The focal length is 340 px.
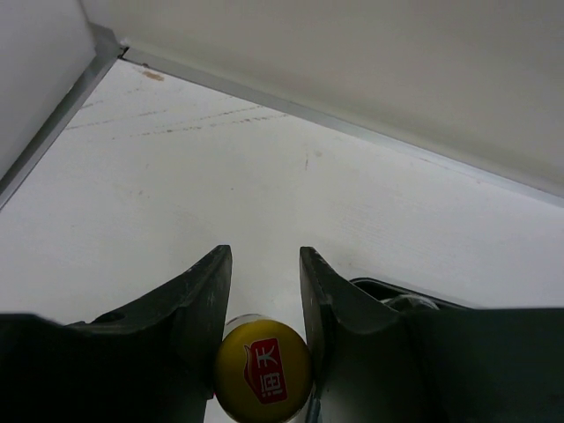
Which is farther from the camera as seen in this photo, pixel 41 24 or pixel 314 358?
pixel 41 24

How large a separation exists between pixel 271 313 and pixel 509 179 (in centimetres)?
37.6

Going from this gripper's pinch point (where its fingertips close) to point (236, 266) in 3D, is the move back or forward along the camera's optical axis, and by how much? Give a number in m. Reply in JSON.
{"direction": "forward", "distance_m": 0.217}

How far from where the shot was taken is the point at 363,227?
40.2 cm

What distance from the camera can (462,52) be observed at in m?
0.34

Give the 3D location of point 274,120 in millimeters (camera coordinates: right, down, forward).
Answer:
(-1, -126, 451)

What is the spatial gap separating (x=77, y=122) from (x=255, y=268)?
0.28 m

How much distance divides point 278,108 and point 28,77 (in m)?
0.32

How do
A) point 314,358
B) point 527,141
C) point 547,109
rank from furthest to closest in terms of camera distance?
point 527,141
point 547,109
point 314,358

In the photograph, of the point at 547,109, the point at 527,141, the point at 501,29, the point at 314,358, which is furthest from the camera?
the point at 527,141

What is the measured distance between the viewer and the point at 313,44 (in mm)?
394

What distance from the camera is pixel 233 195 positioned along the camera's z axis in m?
0.40

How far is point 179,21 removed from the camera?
43.0 cm

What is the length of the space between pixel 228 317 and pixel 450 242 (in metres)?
0.27

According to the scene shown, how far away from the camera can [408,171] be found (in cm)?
44.2

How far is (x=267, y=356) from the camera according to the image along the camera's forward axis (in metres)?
0.10

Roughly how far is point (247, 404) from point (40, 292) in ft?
1.07

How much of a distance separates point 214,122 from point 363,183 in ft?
0.67

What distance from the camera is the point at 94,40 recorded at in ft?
1.68

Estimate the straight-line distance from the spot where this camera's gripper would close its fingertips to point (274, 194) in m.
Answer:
0.26

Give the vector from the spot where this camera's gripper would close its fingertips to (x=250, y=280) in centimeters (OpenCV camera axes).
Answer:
(-2.1, 5.1, 21.3)

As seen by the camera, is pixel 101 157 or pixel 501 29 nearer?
pixel 501 29

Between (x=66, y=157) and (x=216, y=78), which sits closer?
(x=66, y=157)

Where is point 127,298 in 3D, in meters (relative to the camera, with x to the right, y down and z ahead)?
(-0.148, 0.082, 0.342)

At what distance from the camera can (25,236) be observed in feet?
1.17

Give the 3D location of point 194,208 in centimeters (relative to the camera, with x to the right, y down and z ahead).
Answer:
(-9.2, -0.9, 38.8)

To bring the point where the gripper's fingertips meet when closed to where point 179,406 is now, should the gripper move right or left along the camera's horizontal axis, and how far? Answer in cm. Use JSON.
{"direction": "left", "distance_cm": 1.7}
